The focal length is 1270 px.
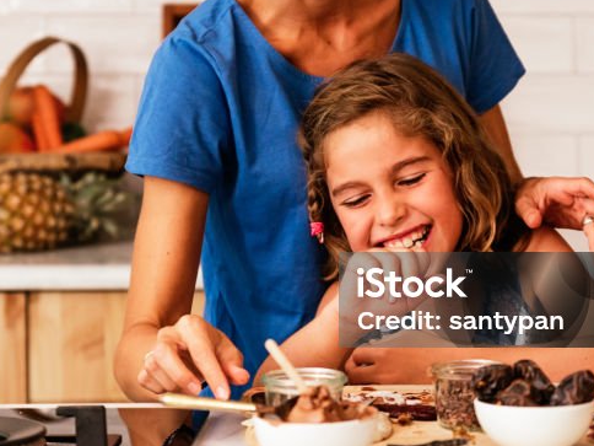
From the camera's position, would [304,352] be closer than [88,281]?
Yes

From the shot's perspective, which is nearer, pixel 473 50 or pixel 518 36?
pixel 473 50

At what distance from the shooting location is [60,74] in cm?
313

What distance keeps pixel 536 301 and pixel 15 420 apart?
21.4 inches

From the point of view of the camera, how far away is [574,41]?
3.17m

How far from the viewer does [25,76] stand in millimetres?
3108

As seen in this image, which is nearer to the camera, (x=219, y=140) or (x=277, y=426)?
(x=277, y=426)

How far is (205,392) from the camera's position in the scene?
1881 mm

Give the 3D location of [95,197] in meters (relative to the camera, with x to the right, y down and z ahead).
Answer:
(-0.45, -0.06, 2.81)

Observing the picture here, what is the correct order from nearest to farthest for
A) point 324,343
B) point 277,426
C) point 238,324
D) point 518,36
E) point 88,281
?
point 277,426 < point 324,343 < point 238,324 < point 88,281 < point 518,36

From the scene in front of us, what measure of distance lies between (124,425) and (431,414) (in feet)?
1.10

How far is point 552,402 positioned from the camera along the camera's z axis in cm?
110

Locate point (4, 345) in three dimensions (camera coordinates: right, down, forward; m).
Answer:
(-0.58, 0.25, 2.53)

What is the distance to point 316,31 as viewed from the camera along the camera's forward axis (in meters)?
1.87

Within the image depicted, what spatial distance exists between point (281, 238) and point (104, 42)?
1447 mm

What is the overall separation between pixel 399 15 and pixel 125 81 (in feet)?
4.44

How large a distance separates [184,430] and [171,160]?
46 cm

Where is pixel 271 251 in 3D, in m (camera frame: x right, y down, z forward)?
(-0.04, 0.04, 1.85)

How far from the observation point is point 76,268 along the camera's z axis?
252cm

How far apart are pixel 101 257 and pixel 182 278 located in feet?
3.22

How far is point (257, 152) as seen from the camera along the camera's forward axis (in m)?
1.79

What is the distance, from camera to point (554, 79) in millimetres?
3178

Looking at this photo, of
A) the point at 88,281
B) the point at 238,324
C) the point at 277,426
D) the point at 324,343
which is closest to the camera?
the point at 277,426
